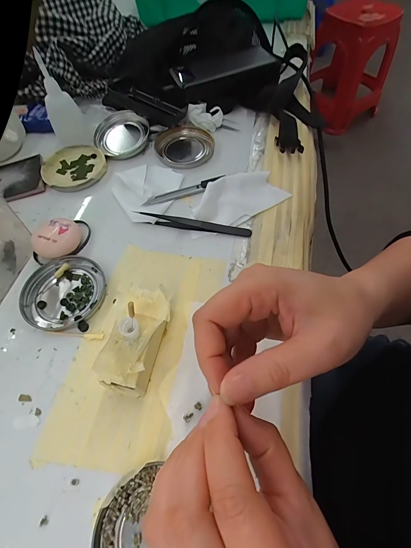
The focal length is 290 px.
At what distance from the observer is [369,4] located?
1.488m

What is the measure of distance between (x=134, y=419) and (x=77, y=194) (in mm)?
267

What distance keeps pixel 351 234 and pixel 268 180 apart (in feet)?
3.994

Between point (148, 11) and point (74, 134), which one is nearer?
point (74, 134)

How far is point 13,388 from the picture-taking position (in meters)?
0.243

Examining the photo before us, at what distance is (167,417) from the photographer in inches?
8.84

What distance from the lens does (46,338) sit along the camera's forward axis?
0.264 metres

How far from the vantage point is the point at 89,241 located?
1.050 ft

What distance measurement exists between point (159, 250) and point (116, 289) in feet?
0.202

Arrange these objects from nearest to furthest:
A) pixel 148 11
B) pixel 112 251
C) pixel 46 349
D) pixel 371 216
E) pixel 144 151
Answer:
pixel 46 349 < pixel 112 251 < pixel 144 151 < pixel 148 11 < pixel 371 216

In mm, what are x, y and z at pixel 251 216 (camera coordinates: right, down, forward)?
(52, -64, 325)

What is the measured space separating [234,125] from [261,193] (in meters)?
0.143

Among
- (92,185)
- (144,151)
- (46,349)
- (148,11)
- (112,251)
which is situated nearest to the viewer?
(46,349)

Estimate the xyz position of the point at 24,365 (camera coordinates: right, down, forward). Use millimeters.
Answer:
(-159, 80, 253)

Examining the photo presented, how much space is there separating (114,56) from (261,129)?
10.97 inches

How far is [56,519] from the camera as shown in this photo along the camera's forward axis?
197 mm

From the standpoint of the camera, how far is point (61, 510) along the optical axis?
0.200 m

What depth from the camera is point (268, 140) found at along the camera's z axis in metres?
0.389

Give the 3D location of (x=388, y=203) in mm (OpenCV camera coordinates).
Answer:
(813, -313, 1285)

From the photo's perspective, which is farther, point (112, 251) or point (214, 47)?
point (214, 47)

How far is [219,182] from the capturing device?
12.89 inches
